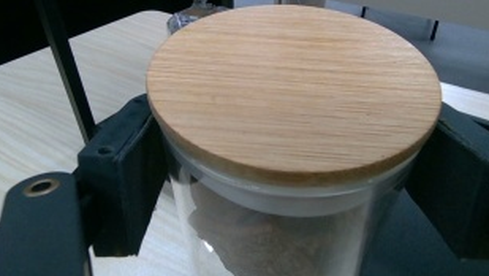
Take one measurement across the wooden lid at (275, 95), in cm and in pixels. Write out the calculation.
Physical size ≈ 5.4 cm
Edges: (149, 95), (440, 95)
Size in the image = 440 - 149 = 291 px
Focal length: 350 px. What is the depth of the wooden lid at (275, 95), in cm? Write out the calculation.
Depth = focal length * physical size / size in the image = 350 * 5.4 / 291 = 6.5 cm
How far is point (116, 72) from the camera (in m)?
0.400
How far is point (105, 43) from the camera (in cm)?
46.5
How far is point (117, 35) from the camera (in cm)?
48.9
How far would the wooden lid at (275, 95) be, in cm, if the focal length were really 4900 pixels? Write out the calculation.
Depth = focal length * physical size / size in the image = 4900 * 5.4 / 291 = 90.9 cm
